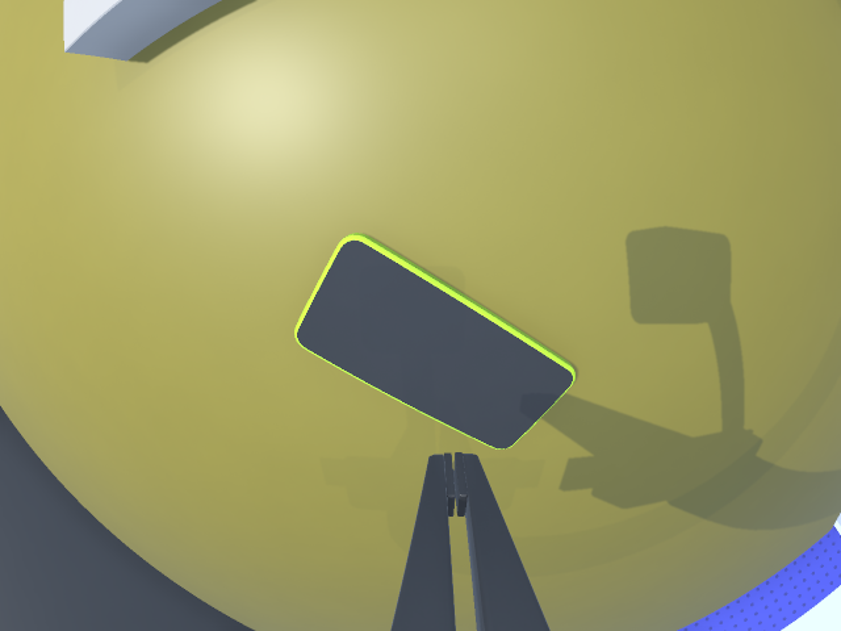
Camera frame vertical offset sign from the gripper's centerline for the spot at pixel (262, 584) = down
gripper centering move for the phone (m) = 0.006 to the left and 0.006 up
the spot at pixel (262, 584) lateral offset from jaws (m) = 0.201 to the left
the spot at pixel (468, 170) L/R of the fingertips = right
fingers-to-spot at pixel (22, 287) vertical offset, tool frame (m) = 0.038 up
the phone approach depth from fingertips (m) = 0.073
